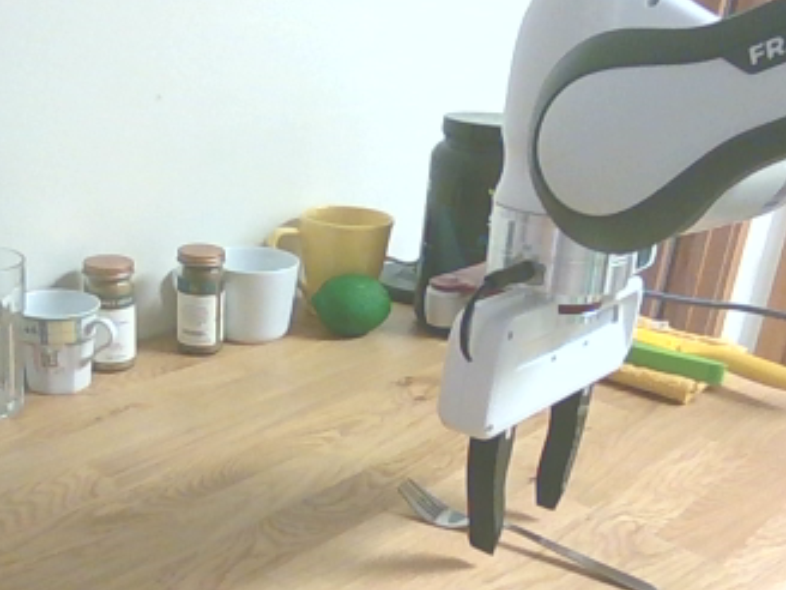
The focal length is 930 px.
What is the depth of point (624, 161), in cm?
40.9
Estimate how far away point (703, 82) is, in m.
0.387
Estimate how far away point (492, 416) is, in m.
0.547
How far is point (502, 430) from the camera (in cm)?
57.7
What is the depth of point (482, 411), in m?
0.539
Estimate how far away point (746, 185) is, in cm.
43.3
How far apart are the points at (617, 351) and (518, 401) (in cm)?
13.4
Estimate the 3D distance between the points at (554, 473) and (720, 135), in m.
0.329
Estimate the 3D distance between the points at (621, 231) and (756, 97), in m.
0.077
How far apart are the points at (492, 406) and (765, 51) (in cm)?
23.2
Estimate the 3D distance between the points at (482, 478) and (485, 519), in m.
0.031
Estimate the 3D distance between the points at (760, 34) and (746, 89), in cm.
2.1
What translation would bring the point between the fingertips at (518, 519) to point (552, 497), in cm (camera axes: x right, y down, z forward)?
3.1, -1.3, 2.2
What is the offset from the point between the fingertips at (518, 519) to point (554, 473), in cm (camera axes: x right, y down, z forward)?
3.0, -3.1, 1.6
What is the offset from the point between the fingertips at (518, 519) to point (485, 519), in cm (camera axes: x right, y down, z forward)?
-3.4, -0.5, -4.2
